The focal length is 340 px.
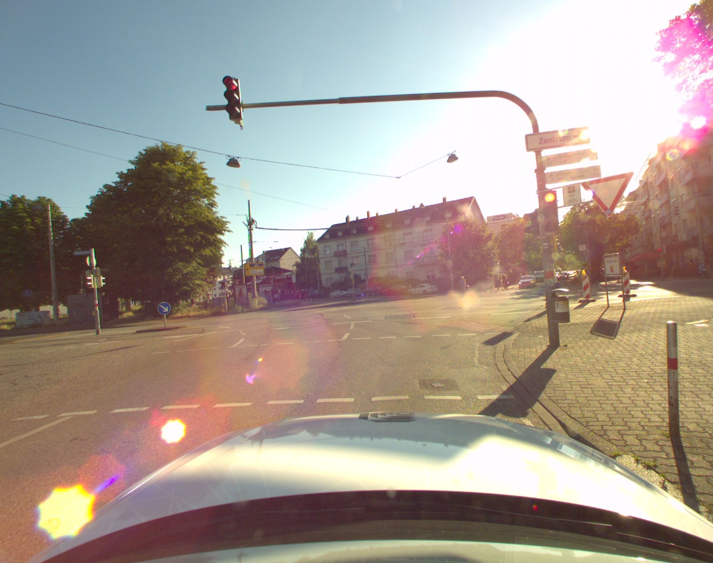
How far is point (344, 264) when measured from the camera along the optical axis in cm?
7957

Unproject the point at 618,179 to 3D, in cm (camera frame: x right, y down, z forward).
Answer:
(480, -184, 593)

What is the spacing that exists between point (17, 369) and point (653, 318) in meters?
16.5

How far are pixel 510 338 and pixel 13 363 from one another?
13879mm

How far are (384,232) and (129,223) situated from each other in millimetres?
50659

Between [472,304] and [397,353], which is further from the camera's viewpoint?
[472,304]

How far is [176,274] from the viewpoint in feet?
106

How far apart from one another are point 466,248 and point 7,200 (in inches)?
2047

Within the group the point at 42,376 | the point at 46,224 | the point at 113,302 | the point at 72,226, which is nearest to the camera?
the point at 42,376

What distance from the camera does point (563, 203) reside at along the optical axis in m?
6.39

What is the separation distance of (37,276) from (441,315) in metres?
46.3

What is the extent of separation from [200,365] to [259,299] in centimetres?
2788

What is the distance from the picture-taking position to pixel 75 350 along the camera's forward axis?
12.5 m

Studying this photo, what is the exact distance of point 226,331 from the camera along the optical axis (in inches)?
544

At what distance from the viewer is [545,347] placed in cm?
660

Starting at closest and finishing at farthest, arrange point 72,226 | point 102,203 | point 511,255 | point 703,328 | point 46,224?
point 703,328 < point 102,203 < point 46,224 < point 72,226 < point 511,255

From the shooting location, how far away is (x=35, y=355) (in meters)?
12.1

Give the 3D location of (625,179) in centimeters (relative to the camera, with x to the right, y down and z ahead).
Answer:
(488, -182, 586)

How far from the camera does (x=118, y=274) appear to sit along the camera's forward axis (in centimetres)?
3553

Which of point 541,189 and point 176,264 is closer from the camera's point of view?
point 541,189

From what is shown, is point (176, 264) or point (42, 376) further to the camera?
point (176, 264)

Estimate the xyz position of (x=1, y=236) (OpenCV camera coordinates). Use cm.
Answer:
(-3472, -439, 3685)

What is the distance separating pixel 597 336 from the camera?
6.95m
